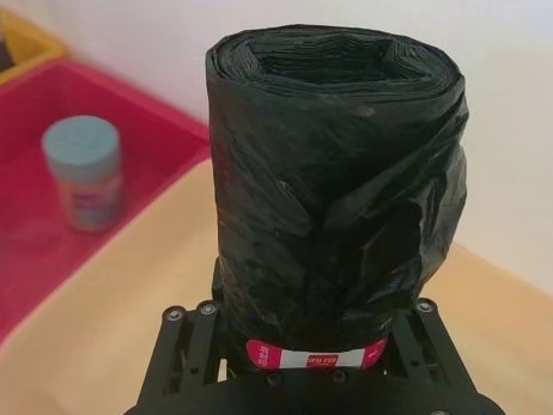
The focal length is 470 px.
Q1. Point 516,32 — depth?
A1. about 22.8 cm

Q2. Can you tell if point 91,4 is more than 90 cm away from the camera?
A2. no

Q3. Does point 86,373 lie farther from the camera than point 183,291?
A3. no

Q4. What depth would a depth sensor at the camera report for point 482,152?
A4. about 27.7 cm

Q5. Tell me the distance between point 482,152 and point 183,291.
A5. about 22.5 cm

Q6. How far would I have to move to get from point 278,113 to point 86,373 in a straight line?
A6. about 27.6 cm

